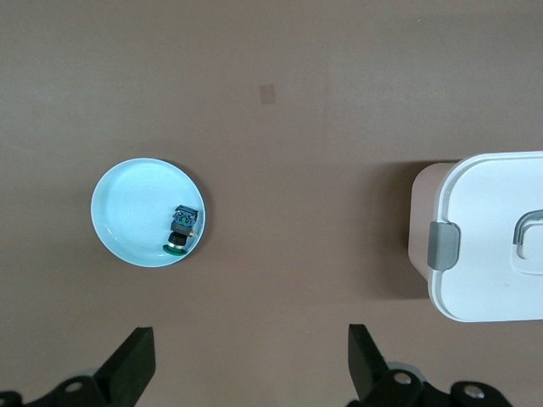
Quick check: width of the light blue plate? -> 187 mm
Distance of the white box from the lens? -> 429 mm
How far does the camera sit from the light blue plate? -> 547 mm
